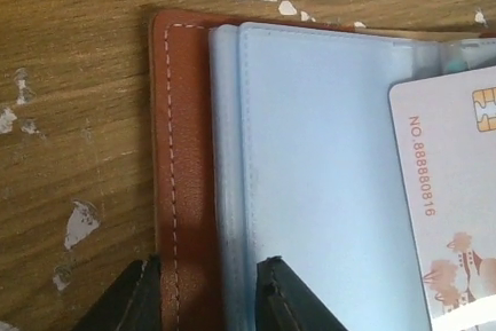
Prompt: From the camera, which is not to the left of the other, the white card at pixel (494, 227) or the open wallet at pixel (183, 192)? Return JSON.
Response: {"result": "the white card"}

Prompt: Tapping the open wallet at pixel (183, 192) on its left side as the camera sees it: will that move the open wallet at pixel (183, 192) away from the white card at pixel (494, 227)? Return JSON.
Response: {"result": "no"}

